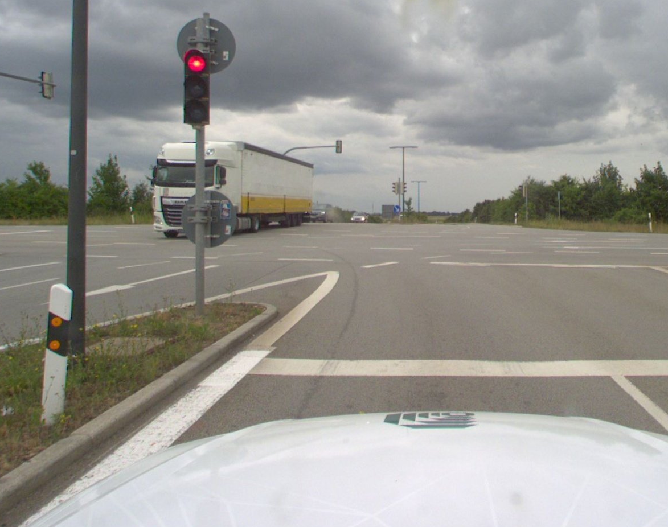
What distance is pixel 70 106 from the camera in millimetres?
5182

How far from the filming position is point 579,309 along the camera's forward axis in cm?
761

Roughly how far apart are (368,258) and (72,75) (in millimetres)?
10540

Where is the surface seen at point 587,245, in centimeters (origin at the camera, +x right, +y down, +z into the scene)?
(920, -59, 1879)

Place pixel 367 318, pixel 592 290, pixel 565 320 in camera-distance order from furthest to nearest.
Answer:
pixel 592 290
pixel 367 318
pixel 565 320

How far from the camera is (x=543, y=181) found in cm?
4747

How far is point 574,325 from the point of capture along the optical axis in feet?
21.8

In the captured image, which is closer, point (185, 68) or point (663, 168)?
point (185, 68)

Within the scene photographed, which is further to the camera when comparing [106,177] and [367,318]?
[106,177]

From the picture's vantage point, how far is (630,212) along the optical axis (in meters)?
39.5

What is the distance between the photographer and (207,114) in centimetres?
697

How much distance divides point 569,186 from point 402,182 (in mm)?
16060

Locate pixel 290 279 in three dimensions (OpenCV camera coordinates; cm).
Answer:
(-76, 27, 1123)

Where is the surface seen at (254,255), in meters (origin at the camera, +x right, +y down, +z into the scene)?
(-2.08, -0.26, 16.01)

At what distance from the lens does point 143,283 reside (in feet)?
37.1

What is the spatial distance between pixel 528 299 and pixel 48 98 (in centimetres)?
2198

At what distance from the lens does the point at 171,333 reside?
6.53 m

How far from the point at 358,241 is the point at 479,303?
42.4 ft

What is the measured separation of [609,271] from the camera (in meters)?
11.7

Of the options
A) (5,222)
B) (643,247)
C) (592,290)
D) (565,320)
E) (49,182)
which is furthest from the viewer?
(49,182)

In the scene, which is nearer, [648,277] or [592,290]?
[592,290]

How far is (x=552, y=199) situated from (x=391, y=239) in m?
28.8

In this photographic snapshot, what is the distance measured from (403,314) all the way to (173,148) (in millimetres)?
17597
